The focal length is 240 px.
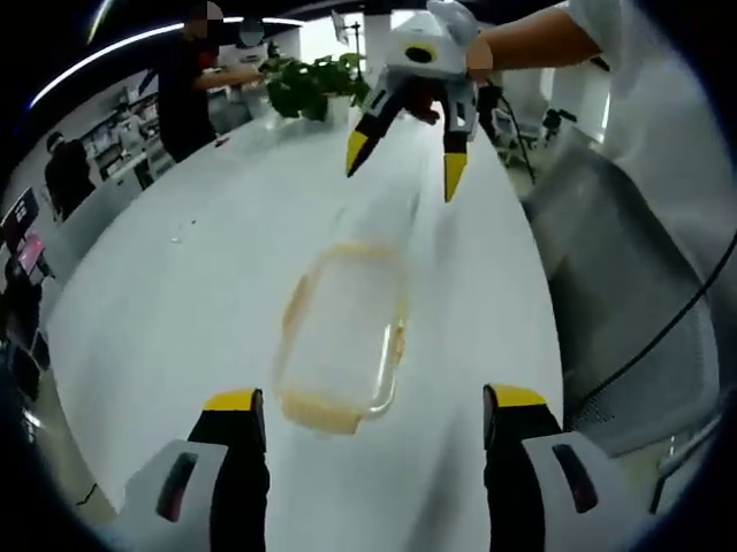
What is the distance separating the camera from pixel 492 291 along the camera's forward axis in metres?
0.254

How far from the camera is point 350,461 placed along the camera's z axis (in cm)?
14.9

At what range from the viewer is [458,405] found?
0.580ft

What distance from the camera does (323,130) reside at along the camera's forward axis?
0.691 m

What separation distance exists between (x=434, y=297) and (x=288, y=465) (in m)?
0.215

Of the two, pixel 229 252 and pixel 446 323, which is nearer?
pixel 446 323

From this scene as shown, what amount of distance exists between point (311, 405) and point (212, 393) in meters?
0.105

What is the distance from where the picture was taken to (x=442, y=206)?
0.365 m

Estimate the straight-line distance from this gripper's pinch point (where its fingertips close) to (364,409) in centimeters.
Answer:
8.0

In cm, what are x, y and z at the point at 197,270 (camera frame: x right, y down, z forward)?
(-25.5, -0.8, 28.5)

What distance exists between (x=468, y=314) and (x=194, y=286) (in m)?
0.344

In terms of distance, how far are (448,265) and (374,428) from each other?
19.7 cm

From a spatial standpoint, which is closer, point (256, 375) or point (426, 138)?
point (256, 375)

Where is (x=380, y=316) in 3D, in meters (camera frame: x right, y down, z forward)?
(0.006, 0.039, 0.237)

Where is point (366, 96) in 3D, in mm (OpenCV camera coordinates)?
(-25, -596, 645)

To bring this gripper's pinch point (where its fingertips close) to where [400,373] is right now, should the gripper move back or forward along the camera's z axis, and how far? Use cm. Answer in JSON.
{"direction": "forward", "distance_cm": 7.5}

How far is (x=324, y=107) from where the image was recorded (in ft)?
2.058

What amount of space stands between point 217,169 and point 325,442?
722 mm

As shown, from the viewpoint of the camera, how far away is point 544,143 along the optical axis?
315.4 cm

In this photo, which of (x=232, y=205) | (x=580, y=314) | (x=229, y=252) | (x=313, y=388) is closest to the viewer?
(x=313, y=388)

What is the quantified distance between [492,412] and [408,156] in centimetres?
53.5

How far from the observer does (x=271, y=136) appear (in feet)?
2.334

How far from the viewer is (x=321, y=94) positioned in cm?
58.9

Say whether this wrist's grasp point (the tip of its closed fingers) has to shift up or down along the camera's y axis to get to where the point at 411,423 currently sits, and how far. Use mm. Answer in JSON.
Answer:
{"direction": "down", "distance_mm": 68}

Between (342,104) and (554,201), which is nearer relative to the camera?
(554,201)

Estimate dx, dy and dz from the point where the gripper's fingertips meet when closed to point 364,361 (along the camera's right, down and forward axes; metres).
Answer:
(-0.006, 0.025, 0.083)

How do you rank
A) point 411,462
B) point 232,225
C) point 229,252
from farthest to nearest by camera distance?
1. point 232,225
2. point 229,252
3. point 411,462
